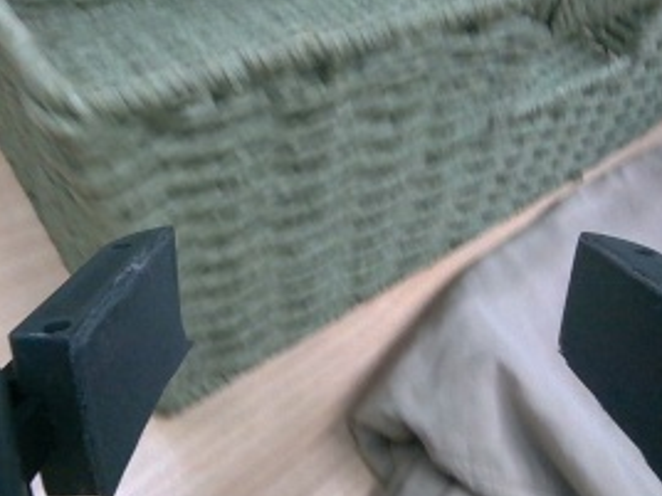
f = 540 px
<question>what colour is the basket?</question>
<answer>the basket is a muted green.</answer>
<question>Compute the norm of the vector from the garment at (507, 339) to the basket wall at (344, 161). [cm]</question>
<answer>8.2 cm.</answer>
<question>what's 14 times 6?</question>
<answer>14 times 6 is 84.</answer>
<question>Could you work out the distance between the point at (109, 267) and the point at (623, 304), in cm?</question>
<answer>8.0 cm.</answer>
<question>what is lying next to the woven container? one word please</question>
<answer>cloth</answer>
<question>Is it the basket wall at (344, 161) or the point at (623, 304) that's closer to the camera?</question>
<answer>The point at (623, 304).</answer>
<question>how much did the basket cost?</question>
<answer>can't tell from the photo</answer>
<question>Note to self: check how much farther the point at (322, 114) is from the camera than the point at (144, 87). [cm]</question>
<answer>3.3 cm.</answer>
